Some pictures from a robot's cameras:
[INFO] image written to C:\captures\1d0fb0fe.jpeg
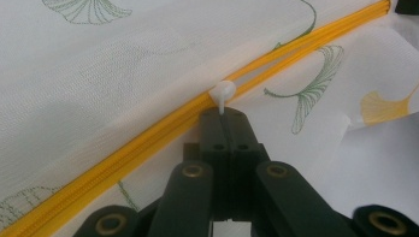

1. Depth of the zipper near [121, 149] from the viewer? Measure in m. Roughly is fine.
Approx. 0.10 meters
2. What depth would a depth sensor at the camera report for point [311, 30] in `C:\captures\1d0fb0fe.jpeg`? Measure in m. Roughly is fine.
Approx. 0.16 meters
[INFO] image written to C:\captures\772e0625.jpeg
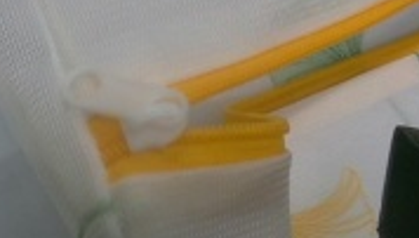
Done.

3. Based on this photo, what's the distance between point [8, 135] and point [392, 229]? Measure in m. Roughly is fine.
Approx. 0.08 meters
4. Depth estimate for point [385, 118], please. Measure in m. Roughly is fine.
Approx. 0.16 meters
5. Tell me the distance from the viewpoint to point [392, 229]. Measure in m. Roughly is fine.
Approx. 0.09 meters
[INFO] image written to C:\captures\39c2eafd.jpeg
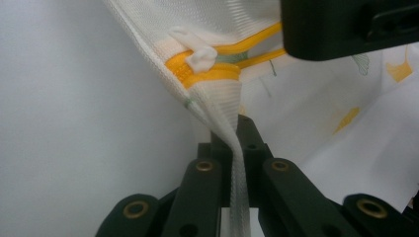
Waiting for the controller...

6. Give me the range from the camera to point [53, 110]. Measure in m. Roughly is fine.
Approx. 0.10 meters
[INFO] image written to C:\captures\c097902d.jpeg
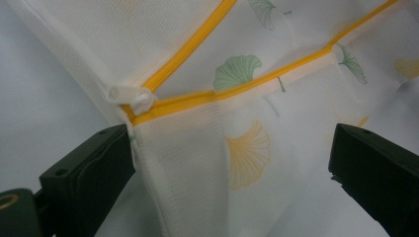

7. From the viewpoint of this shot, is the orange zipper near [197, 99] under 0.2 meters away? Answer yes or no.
Yes
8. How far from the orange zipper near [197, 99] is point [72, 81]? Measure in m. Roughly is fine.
Approx. 0.07 meters
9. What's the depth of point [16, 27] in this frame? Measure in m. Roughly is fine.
Approx. 0.12 meters
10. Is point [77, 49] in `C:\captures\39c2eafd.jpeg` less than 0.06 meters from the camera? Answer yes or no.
No
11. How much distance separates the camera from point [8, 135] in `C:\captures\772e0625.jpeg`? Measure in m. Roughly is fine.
Approx. 0.11 meters
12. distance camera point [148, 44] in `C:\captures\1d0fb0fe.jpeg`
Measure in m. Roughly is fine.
Approx. 0.12 meters
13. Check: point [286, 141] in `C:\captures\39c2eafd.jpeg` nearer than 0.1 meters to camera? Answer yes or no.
No
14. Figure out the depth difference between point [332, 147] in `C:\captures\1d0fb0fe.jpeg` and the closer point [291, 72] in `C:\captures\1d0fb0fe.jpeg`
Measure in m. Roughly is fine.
Approx. 0.03 meters
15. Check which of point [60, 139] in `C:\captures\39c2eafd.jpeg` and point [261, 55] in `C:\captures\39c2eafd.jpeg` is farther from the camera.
Point [261, 55] in `C:\captures\39c2eafd.jpeg`
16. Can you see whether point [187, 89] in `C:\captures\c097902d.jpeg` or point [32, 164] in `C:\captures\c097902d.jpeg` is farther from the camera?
Point [187, 89] in `C:\captures\c097902d.jpeg`
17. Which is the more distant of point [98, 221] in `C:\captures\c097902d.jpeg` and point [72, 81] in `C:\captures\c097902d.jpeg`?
Point [72, 81] in `C:\captures\c097902d.jpeg`
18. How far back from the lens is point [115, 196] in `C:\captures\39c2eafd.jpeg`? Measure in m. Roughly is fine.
Approx. 0.10 meters
